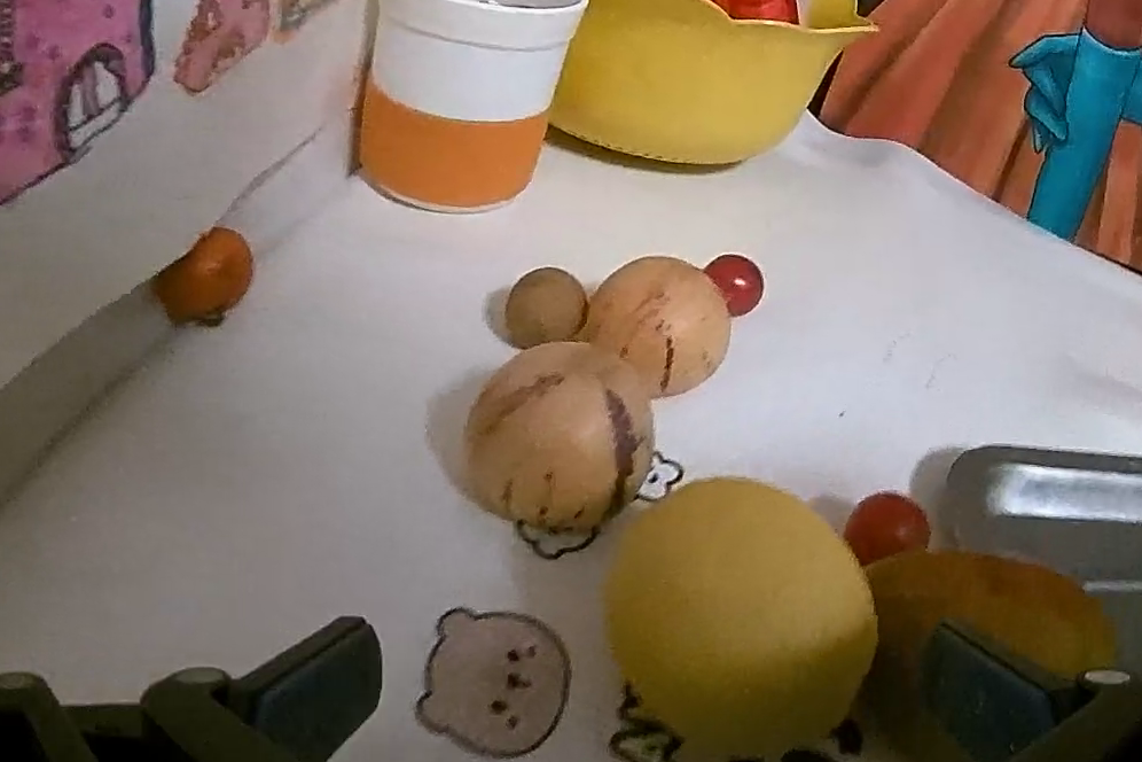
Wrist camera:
To put the small orange fruit at <214, 273> on the opposite side of the red berry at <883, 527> in the camera's view, should it be moved left or right?
[1] left
[2] right
[2]
If the image is revealed gradually from the bottom up, which of the white-and-orange jar or the red berry appears first?
[1] the white-and-orange jar
[2] the red berry
[2]
In photo terms, if a rope tied to the red berry is pulled rightwards, does the red berry move away from the centre or toward the centre?
[1] toward the centre
[2] away from the centre
[2]
Would light from a torch held at the white-and-orange jar have to travel left or right across the picture to reach the yellow fruit at <736, 599>?
[1] right
[2] left
[1]
Which half of the photo could be discarded by mistake without losing the part of the white cloth at <258, 486>, left or right?
[1] right
[2] left
[1]
If the two objects switched spots, which would shift right in the camera's view, the yellow fruit at <736, 599> or the white-and-orange jar?
[1] the white-and-orange jar
[2] the yellow fruit
[1]
